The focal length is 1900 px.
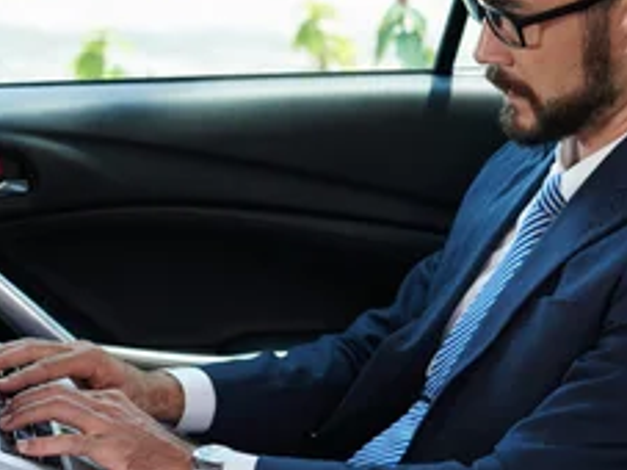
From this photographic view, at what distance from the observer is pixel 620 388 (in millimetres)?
1663

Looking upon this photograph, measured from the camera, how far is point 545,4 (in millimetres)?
1840

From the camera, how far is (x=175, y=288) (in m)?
2.75

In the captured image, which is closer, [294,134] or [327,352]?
[327,352]

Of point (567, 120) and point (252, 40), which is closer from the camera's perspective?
point (567, 120)

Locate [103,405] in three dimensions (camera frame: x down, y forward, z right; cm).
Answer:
(16, 179, -20)

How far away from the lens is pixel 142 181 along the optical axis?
9.01 feet

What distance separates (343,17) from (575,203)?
1053 mm

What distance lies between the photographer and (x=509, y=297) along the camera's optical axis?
1.85 meters

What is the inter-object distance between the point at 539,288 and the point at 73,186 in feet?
3.49

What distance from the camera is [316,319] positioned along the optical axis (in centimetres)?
278

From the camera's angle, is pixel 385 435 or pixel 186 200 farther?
pixel 186 200

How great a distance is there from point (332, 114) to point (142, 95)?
28cm

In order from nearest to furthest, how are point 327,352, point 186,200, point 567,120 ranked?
point 567,120 → point 327,352 → point 186,200

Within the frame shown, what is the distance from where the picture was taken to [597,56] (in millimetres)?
1853

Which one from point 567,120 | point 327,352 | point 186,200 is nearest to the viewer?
point 567,120

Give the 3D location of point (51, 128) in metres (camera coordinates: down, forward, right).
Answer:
(-0.15, 2.73, -0.37)

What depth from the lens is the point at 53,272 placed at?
273 centimetres

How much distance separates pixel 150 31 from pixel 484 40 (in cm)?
97

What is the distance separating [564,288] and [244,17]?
3.69ft

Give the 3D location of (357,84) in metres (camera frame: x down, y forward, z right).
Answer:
(-0.22, 2.82, 0.07)

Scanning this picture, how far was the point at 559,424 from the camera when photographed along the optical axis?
5.50 ft

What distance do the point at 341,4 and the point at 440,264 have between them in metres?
0.74
